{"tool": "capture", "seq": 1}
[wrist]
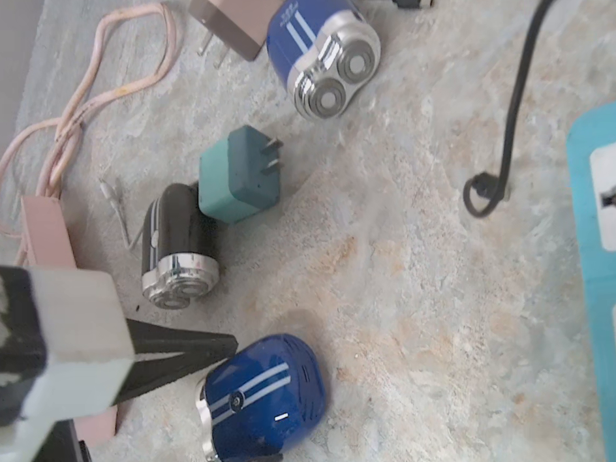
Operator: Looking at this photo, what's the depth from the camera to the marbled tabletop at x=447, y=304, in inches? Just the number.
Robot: 7.6
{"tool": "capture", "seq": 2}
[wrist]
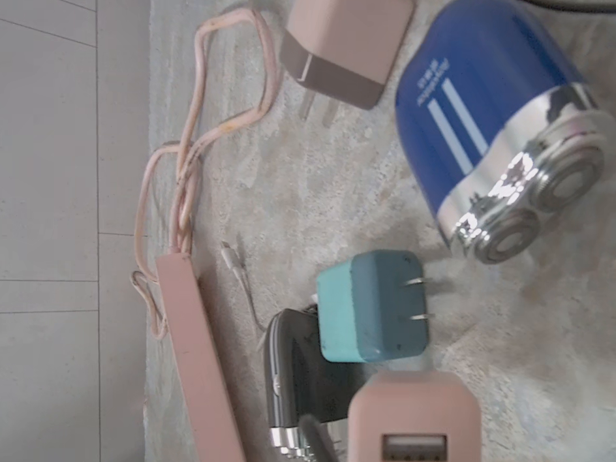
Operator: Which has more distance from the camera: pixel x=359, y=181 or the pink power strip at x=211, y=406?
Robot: pink power strip at x=211, y=406
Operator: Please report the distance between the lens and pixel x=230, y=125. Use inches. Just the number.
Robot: 14.0
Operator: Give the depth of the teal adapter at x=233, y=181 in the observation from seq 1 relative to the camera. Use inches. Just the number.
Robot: 11.0
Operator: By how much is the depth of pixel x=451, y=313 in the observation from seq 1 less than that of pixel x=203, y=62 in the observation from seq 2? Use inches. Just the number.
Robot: 9.2
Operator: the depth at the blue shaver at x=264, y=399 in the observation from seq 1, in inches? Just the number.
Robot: 8.5
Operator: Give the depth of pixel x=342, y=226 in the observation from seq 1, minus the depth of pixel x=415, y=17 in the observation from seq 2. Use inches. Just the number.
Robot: 2.2
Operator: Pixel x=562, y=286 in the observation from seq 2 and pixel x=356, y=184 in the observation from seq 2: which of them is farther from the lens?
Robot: pixel x=356, y=184 in the observation from seq 2
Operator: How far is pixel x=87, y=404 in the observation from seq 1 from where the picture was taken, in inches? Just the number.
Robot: 6.0
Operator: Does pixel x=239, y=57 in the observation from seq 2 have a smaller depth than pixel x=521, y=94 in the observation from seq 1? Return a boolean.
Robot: false
